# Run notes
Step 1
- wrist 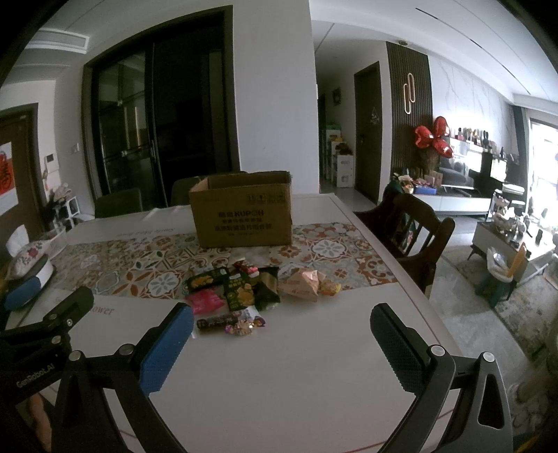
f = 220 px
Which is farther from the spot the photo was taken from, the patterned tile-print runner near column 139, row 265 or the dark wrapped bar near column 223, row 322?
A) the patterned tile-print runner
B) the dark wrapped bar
A)
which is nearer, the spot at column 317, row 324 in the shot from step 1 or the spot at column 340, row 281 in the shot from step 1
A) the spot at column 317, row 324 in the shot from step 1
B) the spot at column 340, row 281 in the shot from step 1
A)
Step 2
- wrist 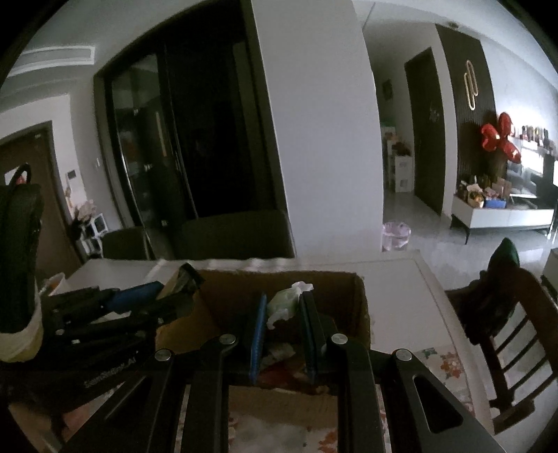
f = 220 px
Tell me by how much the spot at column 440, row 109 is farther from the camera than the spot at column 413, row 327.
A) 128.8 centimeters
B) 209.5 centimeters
A)
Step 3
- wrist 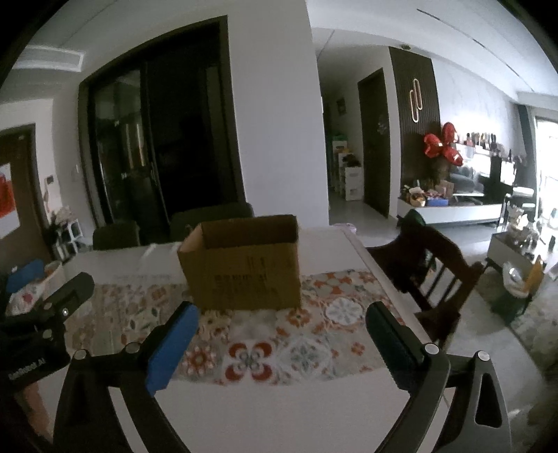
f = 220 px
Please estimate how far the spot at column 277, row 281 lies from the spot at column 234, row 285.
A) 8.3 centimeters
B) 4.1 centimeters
A)
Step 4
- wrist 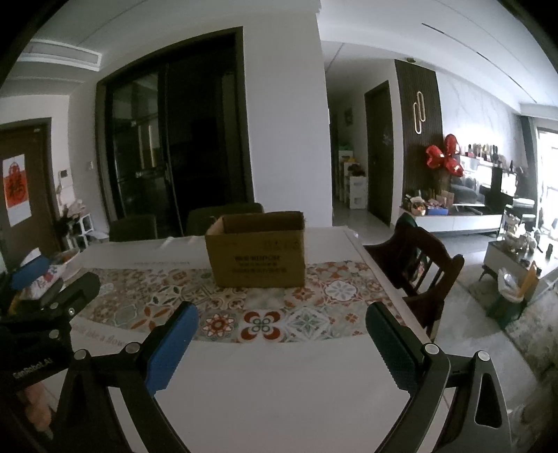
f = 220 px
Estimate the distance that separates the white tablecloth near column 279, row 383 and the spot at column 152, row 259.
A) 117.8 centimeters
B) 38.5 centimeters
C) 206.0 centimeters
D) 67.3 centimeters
D)
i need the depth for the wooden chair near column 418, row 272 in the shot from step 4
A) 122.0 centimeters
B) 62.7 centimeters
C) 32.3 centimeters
B)
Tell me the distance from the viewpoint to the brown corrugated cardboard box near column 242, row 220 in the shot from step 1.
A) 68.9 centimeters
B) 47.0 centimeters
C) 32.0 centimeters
B)
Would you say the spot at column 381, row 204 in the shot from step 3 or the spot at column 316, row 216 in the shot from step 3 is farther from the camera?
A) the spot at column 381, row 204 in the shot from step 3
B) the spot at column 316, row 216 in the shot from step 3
A)
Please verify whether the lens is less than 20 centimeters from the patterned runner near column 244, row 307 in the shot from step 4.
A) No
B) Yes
A)
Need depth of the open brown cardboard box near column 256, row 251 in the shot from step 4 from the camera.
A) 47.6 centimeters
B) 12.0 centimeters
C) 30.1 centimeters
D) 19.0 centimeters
A)
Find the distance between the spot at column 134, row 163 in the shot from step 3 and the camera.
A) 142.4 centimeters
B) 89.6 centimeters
A)
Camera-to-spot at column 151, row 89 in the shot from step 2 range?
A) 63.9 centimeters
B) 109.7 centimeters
B)
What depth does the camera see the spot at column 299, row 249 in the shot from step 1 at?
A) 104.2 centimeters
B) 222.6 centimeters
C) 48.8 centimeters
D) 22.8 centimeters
C)
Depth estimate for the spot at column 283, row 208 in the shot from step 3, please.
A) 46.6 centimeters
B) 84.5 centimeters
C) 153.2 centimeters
C)
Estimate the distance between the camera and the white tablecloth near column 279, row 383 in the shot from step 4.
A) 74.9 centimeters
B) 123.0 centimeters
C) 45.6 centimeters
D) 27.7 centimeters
D)
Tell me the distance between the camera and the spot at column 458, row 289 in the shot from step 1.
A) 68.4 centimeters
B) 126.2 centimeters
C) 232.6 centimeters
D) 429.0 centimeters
B)
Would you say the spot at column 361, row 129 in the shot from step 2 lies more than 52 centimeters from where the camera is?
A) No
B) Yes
B)
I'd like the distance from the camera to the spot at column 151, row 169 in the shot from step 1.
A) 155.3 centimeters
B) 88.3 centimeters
A)
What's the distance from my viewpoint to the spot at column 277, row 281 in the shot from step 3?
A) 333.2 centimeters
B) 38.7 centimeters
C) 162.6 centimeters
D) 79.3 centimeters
B)
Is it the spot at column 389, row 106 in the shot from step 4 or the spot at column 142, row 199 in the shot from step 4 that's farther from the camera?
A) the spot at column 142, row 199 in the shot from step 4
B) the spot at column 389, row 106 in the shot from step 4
B)
